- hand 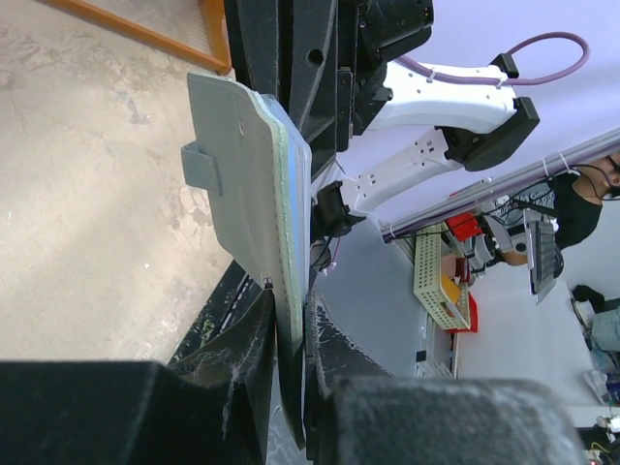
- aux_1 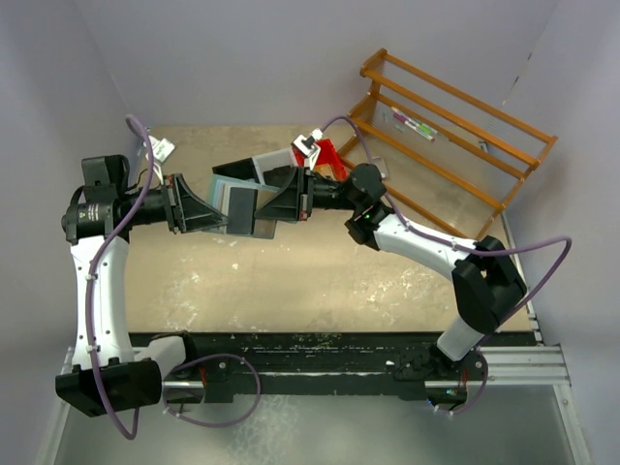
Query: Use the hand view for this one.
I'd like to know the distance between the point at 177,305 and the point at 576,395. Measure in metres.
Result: 2.780
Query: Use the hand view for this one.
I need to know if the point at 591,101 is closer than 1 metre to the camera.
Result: yes
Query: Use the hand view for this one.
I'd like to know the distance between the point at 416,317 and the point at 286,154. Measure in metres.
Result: 0.993
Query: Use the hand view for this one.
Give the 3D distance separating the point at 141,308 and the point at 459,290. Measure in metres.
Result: 0.916
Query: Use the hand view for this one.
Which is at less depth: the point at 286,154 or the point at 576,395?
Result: point at 286,154
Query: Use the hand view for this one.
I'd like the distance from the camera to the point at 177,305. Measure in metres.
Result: 0.503
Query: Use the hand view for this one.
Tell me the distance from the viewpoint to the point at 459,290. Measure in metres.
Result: 1.111
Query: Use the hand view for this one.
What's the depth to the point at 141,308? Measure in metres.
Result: 0.464
